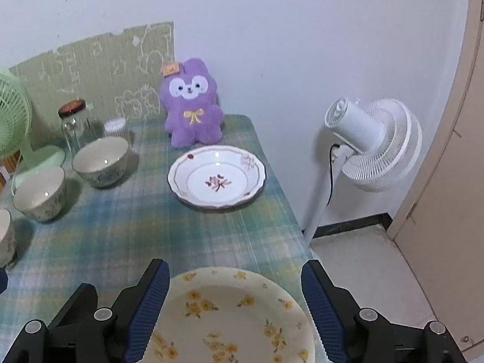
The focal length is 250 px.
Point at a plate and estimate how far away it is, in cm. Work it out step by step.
Pixel: (210, 176)
Opposite edges: (167, 176), (265, 176)
Size in the image = 265 - 167 = 98 px
Real size ≈ 17.4 cm
Depth = focal length * real size / size in the image = 250 * 17.4 / 98 = 44.4 cm
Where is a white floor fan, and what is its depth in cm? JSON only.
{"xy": [379, 137], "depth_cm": 58.6}
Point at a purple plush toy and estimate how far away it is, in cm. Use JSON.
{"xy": [187, 92], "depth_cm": 52.8}
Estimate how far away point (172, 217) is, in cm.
41.8
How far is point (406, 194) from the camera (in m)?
1.095
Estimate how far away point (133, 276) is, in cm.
33.6
